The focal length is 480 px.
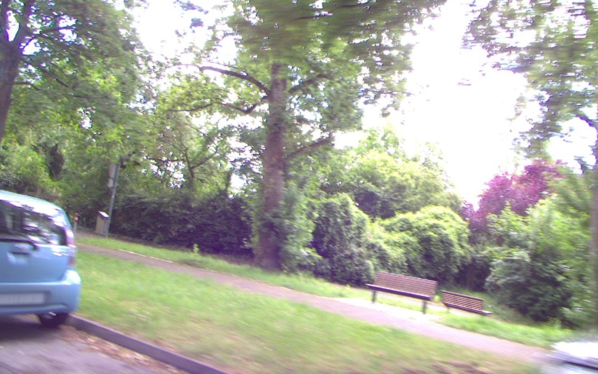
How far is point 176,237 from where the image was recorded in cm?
2409

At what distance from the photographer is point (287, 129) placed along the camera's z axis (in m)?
17.0

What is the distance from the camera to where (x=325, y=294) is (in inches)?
479

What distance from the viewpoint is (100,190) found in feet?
83.4

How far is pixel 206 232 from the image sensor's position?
2338 cm

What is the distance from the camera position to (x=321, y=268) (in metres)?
21.0

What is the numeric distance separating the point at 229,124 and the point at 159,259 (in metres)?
12.7

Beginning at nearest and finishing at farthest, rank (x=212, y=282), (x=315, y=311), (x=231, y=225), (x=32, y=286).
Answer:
(x=32, y=286) < (x=315, y=311) < (x=212, y=282) < (x=231, y=225)

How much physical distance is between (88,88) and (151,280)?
868 centimetres

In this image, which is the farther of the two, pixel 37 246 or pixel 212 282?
pixel 212 282

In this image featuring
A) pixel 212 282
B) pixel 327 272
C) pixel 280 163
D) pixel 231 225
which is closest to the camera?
pixel 212 282

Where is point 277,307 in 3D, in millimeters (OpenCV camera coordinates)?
(-399, 2039, 8305)

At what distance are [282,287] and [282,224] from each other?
319 cm

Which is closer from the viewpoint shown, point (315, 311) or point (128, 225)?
point (315, 311)

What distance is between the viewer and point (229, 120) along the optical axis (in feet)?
76.4

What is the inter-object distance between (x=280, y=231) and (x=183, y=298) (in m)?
7.73

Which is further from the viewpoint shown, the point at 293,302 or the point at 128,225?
the point at 128,225

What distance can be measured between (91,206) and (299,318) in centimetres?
2039

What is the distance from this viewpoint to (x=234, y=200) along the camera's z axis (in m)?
23.7

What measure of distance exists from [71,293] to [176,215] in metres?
18.5

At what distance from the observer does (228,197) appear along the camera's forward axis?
79.4 ft

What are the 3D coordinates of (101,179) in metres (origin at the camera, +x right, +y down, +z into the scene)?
(-10.15, -0.34, 25.29)

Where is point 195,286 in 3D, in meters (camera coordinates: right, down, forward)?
(-2.12, 1.95, 9.71)
